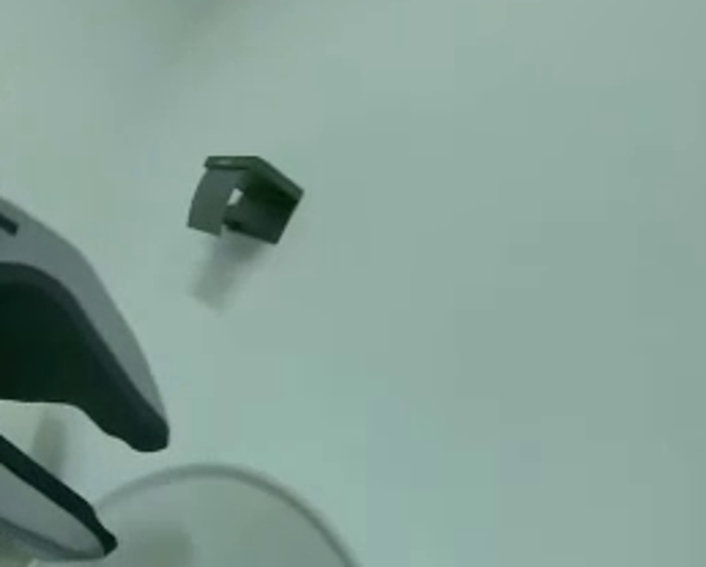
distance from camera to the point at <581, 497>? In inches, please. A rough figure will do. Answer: 13 inches
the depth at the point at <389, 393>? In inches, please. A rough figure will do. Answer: 19 inches
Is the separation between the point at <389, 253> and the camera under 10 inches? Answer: nope
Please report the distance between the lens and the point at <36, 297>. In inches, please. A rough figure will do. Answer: 5 inches
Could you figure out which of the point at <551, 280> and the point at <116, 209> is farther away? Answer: the point at <116, 209>
